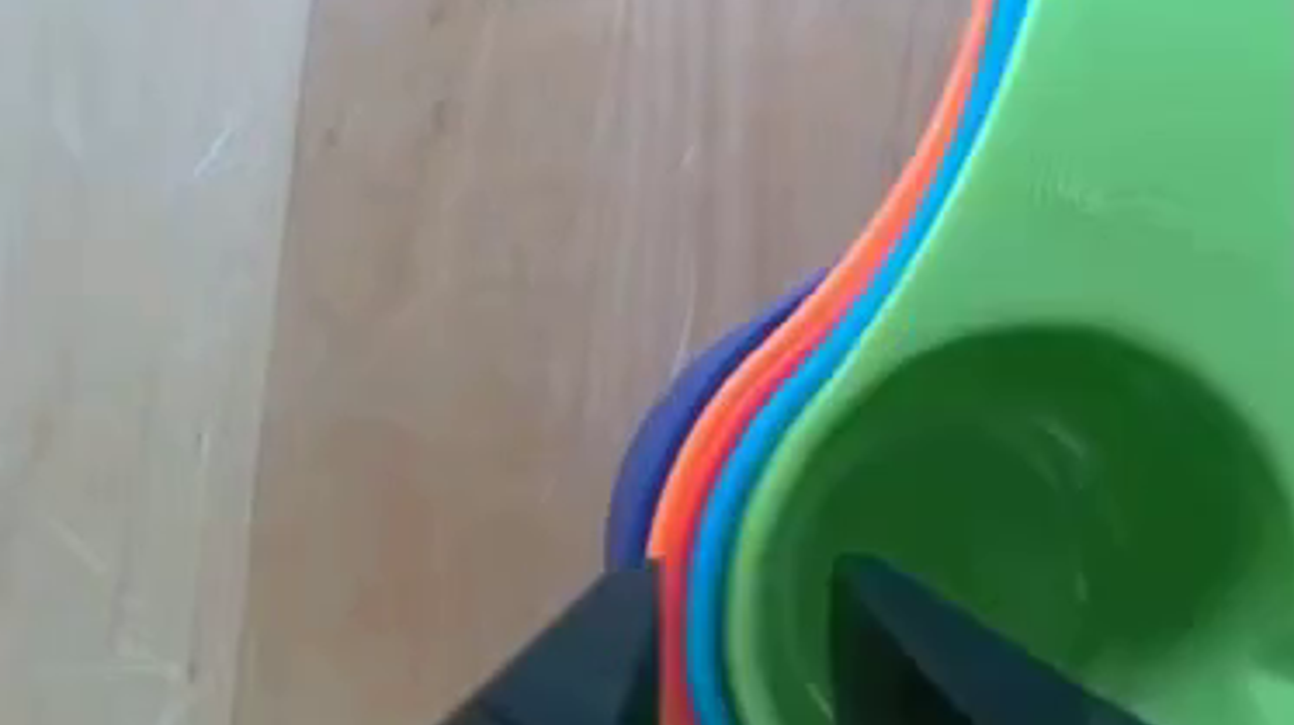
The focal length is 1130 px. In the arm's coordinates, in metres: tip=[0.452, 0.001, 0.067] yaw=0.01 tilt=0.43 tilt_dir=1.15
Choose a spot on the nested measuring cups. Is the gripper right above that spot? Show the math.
Nested measuring cups: pixel (1021, 494)
Going straight down, the gripper lands at: (746, 623)
Offset right in the image ≈ 0.040 m
Offset up in the image ≈ 0.013 m
Image right, in the arm's axes = (cos(yaw), sin(yaw)) = (cos(0.01), sin(0.01)) = (1.000, 0.010)
Image up, in the arm's axes = (-sin(yaw), cos(yaw)) = (-0.010, 1.000)
Move = offset right × image right + offset up × image up = 0.040 × (1.000, 0.010) + 0.013 × (-0.010, 1.000) = (0.040, 0.013) m
New position = tip + move = (0.452, 0.001) + (0.040, 0.013) = (0.492, 0.014) m
Distance to move = √(0.040² + 0.013²) = 0.042 m
Lined up (within 0.02 m)? 0.042 ≥ 0.02, so no
